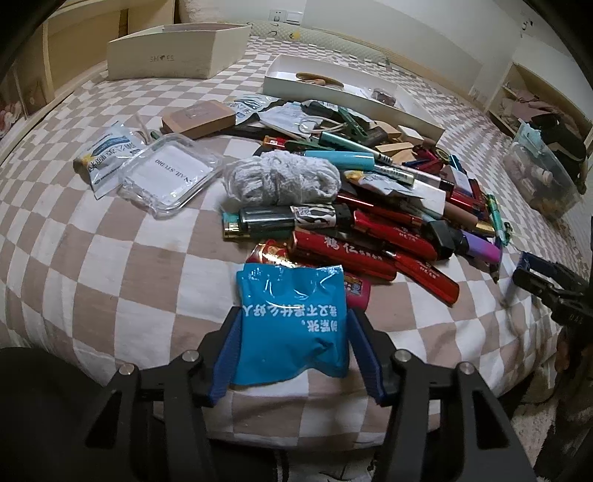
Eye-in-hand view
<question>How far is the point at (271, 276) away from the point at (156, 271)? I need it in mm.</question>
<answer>71 mm</answer>
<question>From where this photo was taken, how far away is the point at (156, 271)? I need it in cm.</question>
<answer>12.0 cm</answer>
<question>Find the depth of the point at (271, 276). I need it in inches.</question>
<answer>4.8 in</answer>
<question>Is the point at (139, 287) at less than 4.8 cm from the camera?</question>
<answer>No</answer>
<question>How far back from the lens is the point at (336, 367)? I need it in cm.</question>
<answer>10.9 cm</answer>
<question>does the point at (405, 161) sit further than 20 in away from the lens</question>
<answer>No</answer>
